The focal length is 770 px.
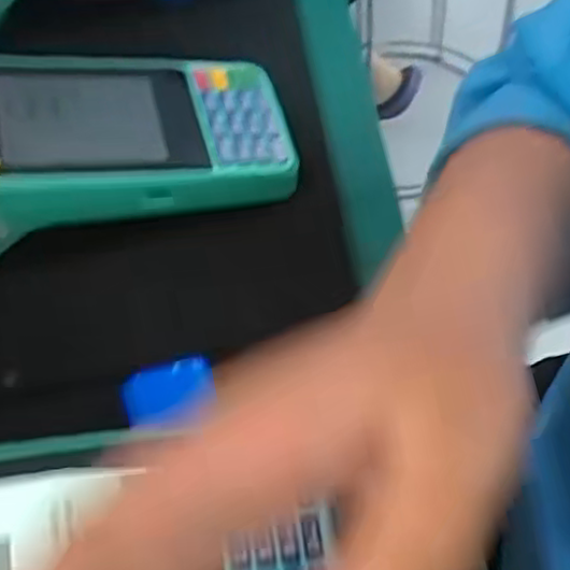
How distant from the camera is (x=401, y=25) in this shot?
1.559 m

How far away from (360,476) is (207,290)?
280 mm

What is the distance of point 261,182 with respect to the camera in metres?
0.346

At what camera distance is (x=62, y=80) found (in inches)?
13.78

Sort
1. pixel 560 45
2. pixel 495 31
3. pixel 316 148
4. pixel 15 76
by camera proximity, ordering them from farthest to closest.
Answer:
pixel 495 31, pixel 316 148, pixel 15 76, pixel 560 45

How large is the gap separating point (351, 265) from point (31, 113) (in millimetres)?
176

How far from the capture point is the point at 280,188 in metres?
0.353

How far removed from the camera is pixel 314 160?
15.34 inches

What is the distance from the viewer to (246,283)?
421mm

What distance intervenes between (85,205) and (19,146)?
0.111 ft

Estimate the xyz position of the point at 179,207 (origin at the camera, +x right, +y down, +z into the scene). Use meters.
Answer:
(-0.046, -0.034, 0.344)

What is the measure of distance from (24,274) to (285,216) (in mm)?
134

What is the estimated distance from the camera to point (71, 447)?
0.250 meters

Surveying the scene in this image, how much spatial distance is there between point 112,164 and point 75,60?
0.067 meters

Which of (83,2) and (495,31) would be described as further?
(495,31)

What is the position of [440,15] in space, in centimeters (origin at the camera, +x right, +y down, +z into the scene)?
(29.4, -50.8, 146.9)

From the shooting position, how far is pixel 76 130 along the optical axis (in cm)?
33.5

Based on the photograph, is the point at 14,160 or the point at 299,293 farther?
the point at 299,293

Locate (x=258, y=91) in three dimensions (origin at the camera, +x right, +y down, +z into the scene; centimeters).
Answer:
(-1.2, -9.1, 37.1)

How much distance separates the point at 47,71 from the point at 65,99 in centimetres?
1.9

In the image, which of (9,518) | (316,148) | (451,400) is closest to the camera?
(451,400)

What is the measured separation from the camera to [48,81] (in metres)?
0.347

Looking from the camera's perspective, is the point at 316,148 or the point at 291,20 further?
the point at 291,20
